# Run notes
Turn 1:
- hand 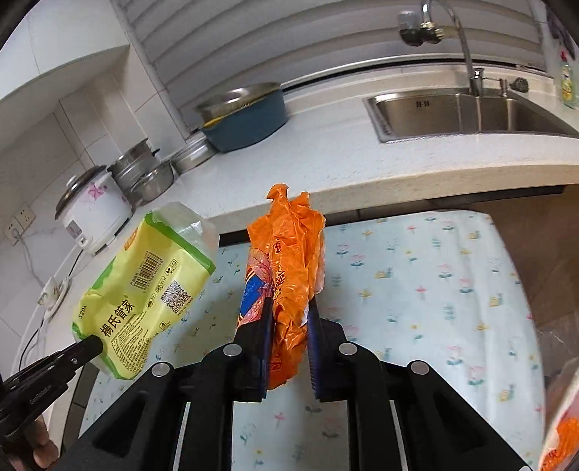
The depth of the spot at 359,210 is 0.34 metres.
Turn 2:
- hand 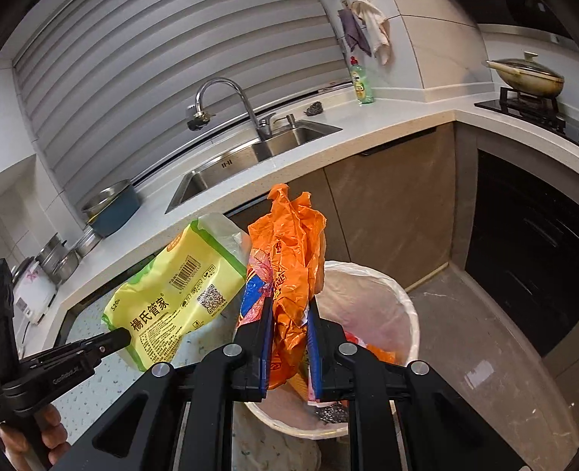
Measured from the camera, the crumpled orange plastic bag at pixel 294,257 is 0.12 metres away.
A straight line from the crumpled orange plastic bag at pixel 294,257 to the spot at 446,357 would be 0.97 metres long.
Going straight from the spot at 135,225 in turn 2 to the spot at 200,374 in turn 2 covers 0.83 metres.
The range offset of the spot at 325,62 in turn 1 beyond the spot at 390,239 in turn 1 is 0.37 metres.
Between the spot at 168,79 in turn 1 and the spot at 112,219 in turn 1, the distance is 0.65 metres.
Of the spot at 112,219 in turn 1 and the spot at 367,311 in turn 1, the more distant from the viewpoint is the spot at 112,219 in turn 1.
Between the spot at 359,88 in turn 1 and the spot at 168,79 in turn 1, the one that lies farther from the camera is the spot at 168,79 in turn 1.
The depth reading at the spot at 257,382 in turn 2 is 0.06 metres.
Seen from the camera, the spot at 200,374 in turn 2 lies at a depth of 0.06 metres.
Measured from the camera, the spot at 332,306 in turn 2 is 0.40 metres away.
